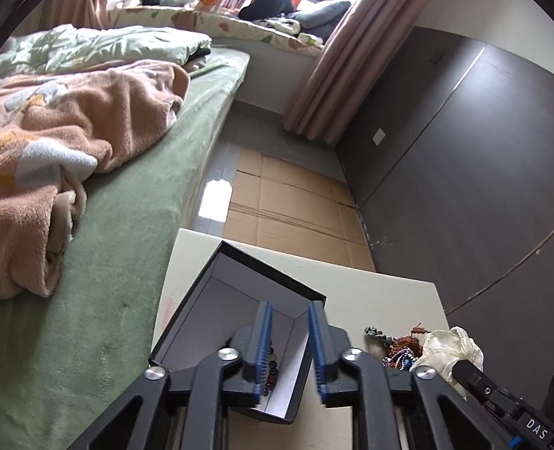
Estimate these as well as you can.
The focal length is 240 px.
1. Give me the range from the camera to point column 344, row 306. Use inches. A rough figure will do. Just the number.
11
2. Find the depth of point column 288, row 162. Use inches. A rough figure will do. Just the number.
53
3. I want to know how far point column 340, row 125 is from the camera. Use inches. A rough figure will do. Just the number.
60
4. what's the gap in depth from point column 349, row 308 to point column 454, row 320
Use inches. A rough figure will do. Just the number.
12
